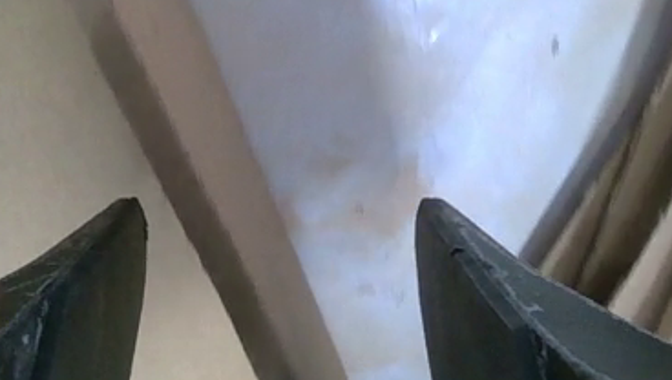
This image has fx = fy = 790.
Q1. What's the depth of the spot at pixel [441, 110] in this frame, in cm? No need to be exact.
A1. 16

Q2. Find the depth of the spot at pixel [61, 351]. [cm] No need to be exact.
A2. 9

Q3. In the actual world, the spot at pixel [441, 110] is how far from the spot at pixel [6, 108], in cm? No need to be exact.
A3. 9

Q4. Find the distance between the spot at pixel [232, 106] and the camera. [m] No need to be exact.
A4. 0.15

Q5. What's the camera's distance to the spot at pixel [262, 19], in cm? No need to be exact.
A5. 15

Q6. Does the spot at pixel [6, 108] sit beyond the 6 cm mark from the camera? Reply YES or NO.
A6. YES

